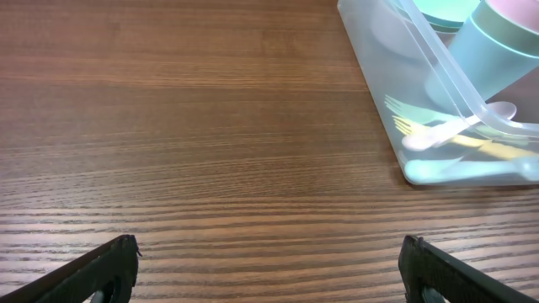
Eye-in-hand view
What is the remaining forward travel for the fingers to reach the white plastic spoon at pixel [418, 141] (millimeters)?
136mm
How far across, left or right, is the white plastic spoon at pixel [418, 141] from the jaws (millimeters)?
right by 123mm
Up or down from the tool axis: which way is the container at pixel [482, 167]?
down
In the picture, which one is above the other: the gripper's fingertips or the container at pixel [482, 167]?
the container at pixel [482, 167]
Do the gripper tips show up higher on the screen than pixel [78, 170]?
no
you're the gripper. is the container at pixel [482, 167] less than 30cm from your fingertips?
yes
